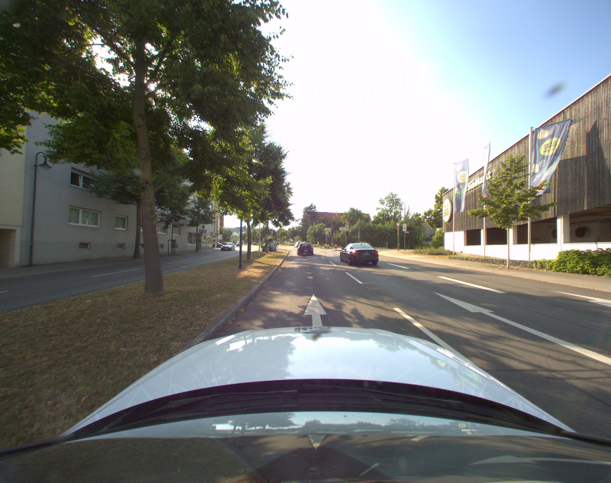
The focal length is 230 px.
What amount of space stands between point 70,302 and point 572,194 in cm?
2115

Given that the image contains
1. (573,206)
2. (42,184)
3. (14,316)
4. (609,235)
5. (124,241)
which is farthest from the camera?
(124,241)

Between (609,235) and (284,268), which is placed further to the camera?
(609,235)

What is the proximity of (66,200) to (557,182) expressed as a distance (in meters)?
31.3

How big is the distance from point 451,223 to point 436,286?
27127 millimetres

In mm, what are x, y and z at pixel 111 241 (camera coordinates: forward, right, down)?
(20065, -17418, 156)

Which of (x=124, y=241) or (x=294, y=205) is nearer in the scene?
(x=294, y=205)

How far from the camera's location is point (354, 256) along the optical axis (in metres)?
13.6

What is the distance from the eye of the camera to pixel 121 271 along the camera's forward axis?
1270 cm

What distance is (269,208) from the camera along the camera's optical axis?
687 inches

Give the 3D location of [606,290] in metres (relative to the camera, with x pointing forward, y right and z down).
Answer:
(6.65, 8.63, 1.43)

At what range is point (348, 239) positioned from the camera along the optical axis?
2367 inches

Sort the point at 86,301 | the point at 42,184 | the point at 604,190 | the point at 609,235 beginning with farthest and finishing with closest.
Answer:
the point at 609,235
the point at 42,184
the point at 604,190
the point at 86,301

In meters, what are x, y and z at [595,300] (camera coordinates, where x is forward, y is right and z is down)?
(5.69, 7.11, 1.47)

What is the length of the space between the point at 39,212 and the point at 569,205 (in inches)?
1221

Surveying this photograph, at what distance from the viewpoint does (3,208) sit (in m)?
12.5

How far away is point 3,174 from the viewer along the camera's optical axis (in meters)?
12.5

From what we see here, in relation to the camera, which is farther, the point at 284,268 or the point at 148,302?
the point at 284,268

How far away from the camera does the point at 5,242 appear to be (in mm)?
13360

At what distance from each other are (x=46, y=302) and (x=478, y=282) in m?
13.2

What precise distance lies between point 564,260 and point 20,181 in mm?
28770

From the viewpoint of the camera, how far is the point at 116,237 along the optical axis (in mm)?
20650

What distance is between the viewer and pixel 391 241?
54119 mm
